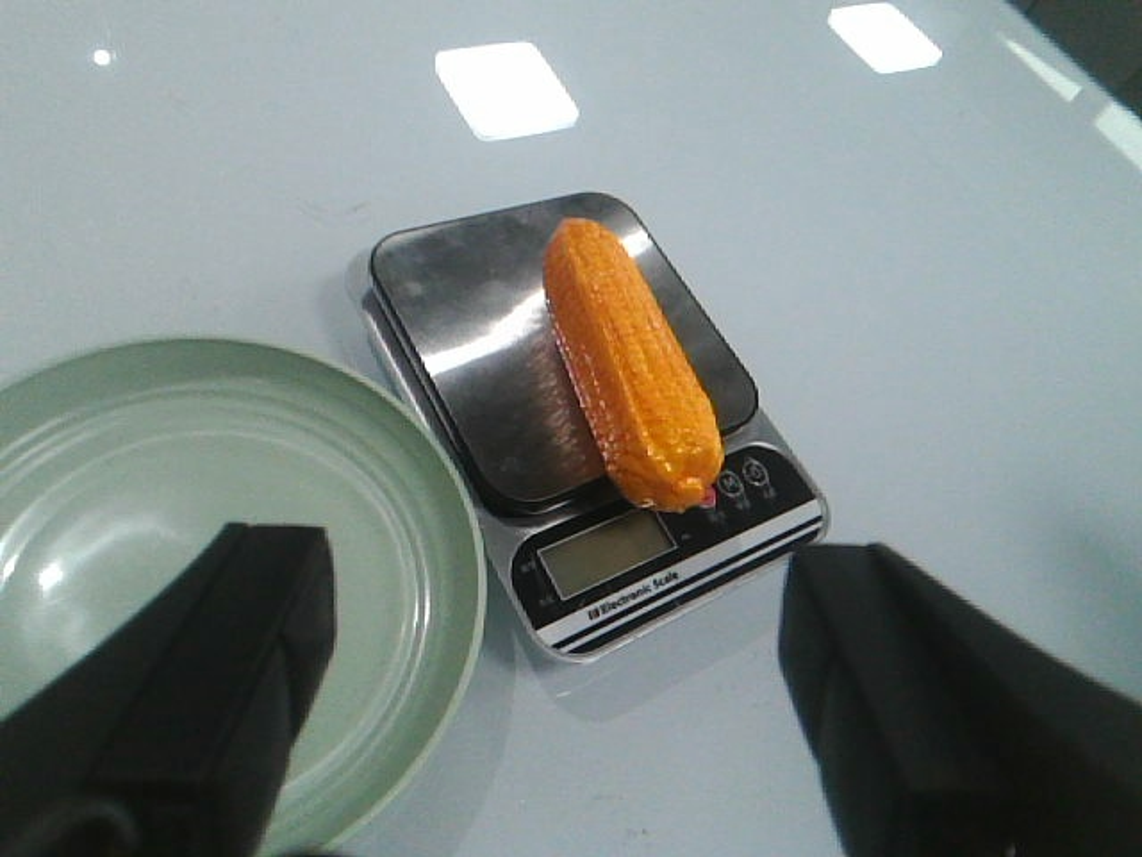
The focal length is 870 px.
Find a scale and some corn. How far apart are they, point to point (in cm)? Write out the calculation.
Scale: pixel (596, 570), depth ~ 33.4 cm
Corn: pixel (648, 409), depth ~ 31.8 cm
Gap in the image plane ~ 6.4 cm
Depth gap = 33.4 - 31.8 = 1.6 cm
Total distance = sqrt(gap in the image plane**2 + depth gap**2) = sqrt(6.4**2 + 1.6**2) = 6.6 cm
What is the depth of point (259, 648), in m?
0.085
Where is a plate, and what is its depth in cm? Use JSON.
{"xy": [140, 445], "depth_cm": 33.4}
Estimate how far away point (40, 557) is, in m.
0.302
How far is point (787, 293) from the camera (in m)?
0.489
